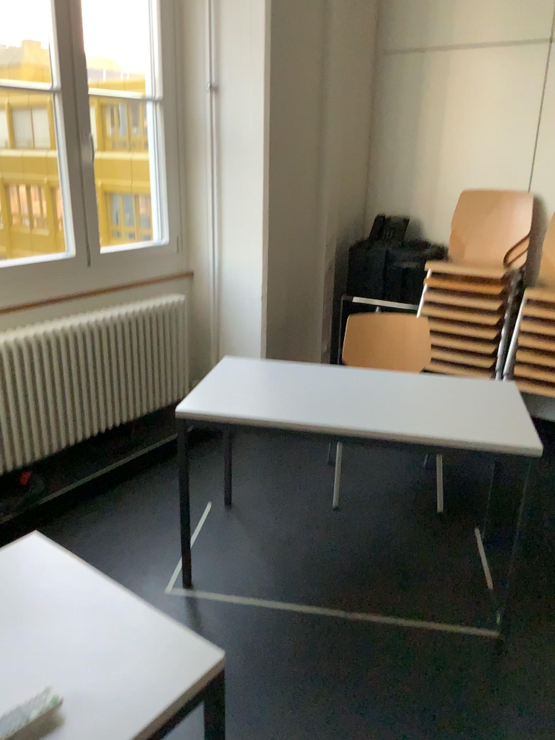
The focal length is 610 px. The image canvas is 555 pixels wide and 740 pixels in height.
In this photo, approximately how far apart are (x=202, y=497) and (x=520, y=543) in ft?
4.56

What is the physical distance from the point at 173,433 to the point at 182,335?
21.8 inches

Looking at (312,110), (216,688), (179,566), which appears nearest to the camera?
(216,688)

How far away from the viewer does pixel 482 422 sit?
206 cm

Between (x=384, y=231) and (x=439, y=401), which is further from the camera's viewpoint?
(x=384, y=231)

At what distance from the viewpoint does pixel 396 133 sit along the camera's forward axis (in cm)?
383

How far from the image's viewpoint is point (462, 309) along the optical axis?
346cm

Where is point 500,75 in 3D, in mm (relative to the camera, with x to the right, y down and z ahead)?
(1234, -1582, 3391)

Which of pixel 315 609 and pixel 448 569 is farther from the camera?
pixel 448 569

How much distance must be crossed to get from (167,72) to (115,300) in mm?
1290

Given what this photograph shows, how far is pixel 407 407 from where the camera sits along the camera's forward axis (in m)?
2.16

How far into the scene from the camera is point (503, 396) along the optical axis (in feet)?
7.32

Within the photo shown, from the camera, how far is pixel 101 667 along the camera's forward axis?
3.43ft

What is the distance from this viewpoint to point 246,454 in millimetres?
3316

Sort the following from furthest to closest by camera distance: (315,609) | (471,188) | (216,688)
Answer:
(471,188) > (315,609) > (216,688)

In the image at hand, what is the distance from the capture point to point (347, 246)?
394 cm

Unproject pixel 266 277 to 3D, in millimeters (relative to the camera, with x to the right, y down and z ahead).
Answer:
(-57, -465, 3391)

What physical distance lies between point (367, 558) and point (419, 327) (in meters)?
1.20

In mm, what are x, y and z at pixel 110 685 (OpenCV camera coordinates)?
(-275, 533, 1014)

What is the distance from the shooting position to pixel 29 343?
268 centimetres

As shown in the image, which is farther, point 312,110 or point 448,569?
point 312,110

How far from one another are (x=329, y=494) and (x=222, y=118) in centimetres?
201

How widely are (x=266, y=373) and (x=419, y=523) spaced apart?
3.32 ft
